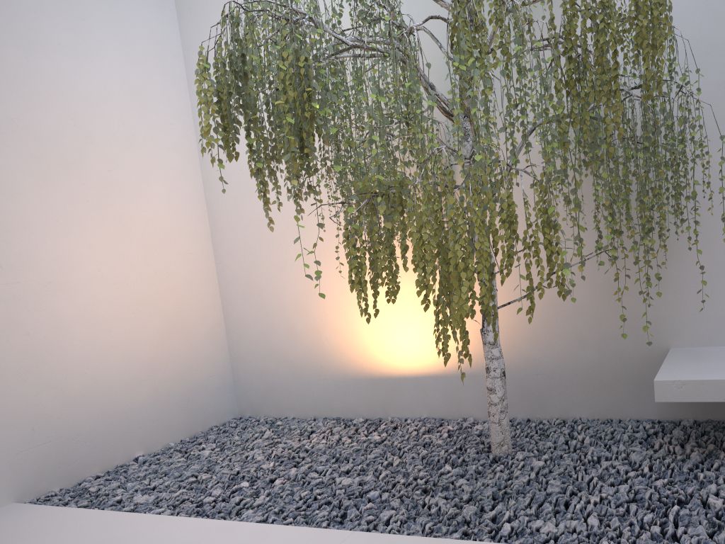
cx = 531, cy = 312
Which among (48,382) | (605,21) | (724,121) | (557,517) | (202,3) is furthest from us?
(202,3)

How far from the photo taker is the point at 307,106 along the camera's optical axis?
2057 millimetres

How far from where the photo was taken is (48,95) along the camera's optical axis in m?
3.32

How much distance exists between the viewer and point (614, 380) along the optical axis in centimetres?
346

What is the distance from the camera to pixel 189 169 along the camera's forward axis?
415 cm

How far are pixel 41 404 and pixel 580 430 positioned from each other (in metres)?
2.95

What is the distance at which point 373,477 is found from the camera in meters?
2.99

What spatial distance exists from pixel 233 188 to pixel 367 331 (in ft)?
4.68

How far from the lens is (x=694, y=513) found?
7.53ft

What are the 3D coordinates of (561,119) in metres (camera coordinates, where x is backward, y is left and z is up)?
(-2.07, -0.10, 0.67)

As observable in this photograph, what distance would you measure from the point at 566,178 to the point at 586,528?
1343 mm

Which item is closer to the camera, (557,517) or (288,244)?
(557,517)

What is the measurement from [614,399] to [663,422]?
309mm

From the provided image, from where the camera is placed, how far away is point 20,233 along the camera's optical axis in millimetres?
3163

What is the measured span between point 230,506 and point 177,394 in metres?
1.57

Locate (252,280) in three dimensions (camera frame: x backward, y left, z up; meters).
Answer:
(-4.23, 1.98, 0.23)

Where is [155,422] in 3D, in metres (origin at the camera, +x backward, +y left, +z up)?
(-3.84, 2.40, -0.71)

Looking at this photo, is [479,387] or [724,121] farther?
[479,387]

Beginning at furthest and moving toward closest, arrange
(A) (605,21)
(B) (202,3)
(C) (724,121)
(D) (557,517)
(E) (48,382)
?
(B) (202,3), (E) (48,382), (C) (724,121), (D) (557,517), (A) (605,21)

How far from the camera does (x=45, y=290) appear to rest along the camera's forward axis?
10.7 ft

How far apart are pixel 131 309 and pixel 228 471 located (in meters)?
1.30

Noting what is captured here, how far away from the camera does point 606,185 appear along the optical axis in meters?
2.25

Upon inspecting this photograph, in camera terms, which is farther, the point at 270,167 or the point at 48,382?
the point at 48,382
